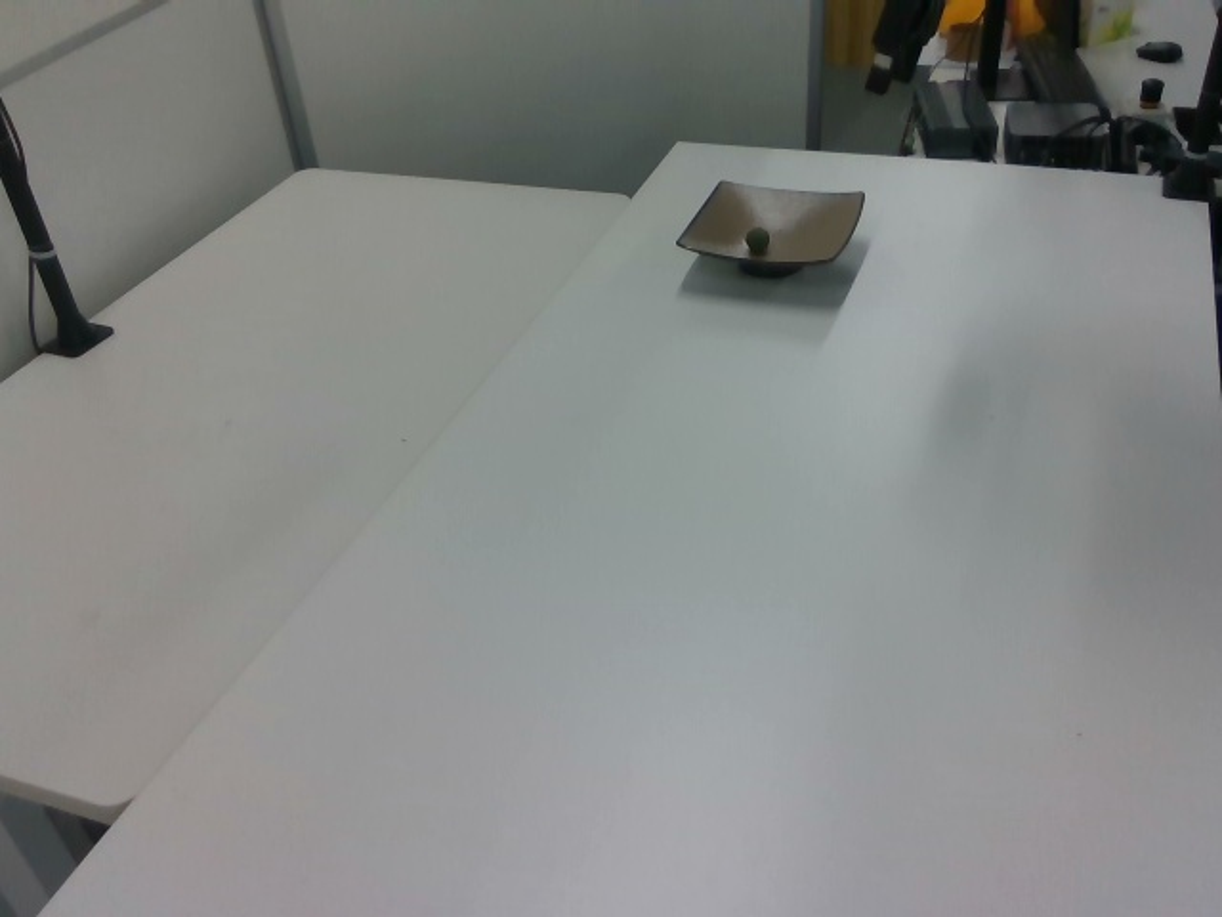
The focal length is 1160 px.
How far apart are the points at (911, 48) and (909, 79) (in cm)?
3.0
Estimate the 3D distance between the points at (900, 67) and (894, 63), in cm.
9.6
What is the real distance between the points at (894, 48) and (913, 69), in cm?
12.3
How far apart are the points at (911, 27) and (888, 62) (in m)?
0.038
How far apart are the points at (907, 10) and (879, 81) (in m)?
0.073
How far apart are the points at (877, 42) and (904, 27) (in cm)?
2.8
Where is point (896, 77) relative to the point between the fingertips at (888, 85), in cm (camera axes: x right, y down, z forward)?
1.6, -1.9, 3.5
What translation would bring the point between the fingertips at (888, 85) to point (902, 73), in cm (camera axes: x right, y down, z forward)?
2.1, -2.2, 3.1
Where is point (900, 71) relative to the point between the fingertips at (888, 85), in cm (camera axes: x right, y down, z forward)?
1.9, -2.4, 3.1
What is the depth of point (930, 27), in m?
1.171
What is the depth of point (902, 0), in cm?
108.3
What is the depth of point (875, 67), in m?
1.130
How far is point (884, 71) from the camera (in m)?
1.127
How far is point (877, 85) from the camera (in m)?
1.136
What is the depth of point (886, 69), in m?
1.126
